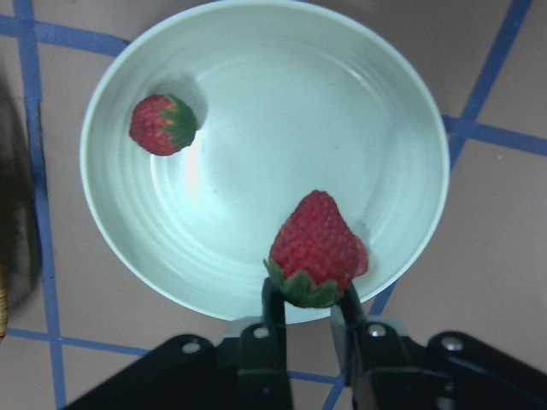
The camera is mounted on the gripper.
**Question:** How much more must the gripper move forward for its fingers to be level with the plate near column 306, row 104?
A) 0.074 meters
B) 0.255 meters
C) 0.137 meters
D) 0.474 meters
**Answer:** A) 0.074 meters

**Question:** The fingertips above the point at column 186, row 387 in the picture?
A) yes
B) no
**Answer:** A) yes

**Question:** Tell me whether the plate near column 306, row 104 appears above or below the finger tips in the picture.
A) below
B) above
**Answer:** B) above

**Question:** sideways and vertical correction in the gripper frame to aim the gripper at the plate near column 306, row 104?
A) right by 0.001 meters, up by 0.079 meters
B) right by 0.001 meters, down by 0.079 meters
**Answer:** A) right by 0.001 meters, up by 0.079 meters

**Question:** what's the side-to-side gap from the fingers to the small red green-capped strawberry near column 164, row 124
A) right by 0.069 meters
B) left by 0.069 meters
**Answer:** B) left by 0.069 meters

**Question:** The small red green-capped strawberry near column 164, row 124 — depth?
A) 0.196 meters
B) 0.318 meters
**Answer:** A) 0.196 meters

